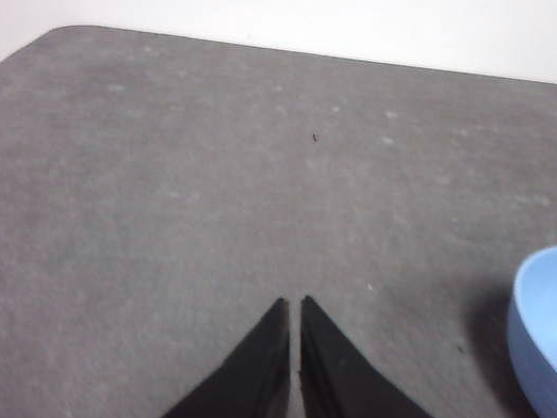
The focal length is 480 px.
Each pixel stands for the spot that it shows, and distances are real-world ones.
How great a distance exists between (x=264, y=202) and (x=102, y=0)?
47.0 cm

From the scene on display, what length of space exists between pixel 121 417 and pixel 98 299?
76mm

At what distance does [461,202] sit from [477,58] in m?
0.398

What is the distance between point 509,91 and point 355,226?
0.445 m

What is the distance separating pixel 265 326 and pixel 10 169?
0.338 m

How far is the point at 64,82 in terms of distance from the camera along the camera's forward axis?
0.514 metres

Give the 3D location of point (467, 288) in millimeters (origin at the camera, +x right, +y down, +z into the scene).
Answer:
(124, 52, 318)

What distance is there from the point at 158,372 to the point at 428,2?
24.49 inches

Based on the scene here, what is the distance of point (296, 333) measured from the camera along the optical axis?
27.2cm

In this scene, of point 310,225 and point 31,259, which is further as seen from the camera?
point 310,225

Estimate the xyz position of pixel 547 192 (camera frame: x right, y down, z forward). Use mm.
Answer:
(248, -15, 439)

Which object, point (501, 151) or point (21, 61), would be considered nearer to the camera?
point (501, 151)

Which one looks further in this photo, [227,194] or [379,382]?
[227,194]

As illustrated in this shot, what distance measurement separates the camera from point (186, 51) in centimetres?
64.2

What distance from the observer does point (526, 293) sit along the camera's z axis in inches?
10.17

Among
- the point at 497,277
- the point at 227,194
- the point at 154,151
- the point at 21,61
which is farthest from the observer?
the point at 21,61

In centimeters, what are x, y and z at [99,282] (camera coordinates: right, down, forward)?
(-10.4, 4.2, 28.8)

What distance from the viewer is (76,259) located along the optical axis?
30.1 centimetres

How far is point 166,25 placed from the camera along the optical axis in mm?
687

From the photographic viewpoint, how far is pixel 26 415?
0.219 meters

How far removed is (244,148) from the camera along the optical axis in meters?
0.440

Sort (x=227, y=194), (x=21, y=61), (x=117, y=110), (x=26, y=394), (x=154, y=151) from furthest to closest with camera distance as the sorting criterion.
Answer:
(x=21, y=61)
(x=117, y=110)
(x=154, y=151)
(x=227, y=194)
(x=26, y=394)

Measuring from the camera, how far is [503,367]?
268 mm
